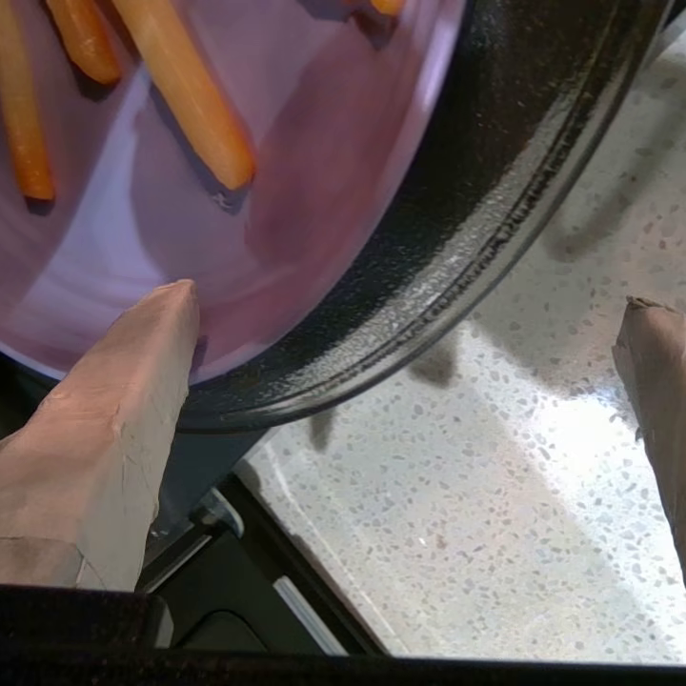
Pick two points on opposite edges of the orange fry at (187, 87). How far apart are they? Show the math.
Physical size ≈ 1.2 cm
Endpoints: (165, 100), (210, 75)
Size in the image = √((210 − 165)² + (100 − 75)²) = 51 px
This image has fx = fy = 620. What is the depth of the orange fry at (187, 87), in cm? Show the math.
Depth = focal length × physical size ÷ size in the image = 620 × 1.2 ÷ 51 = 14.6 cm
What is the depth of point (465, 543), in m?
0.231
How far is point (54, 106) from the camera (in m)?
0.165
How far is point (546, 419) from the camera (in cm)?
20.0
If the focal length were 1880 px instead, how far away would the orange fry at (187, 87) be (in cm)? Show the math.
Depth = focal length × physical size ÷ size in the image = 1880 × 1.2 ÷ 51 = 44.2 cm
